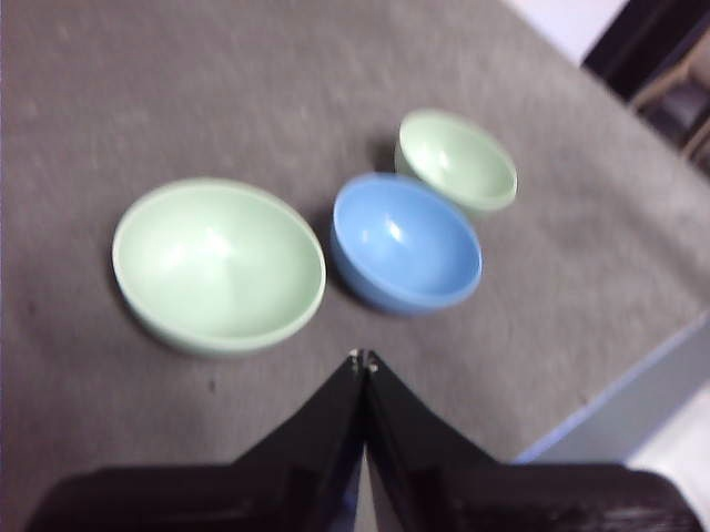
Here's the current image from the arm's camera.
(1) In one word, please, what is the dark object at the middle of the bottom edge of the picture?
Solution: Gripper
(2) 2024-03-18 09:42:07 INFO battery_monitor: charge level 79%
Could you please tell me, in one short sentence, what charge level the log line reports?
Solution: The log line reports a charge level of 79%.
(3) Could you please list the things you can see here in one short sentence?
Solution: I can see two pale green bowls, a blue bowl, a grey-brown surface and a dark gripper.
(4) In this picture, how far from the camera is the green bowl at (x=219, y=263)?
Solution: It's about 38.5 cm away.
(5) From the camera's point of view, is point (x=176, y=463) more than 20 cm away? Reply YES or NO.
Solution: YES
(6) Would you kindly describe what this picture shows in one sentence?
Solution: The picture shows a blue bowl between two pale green bowls on a grey-brown surface, with the dark jaws of a gripper at the bottom edge.
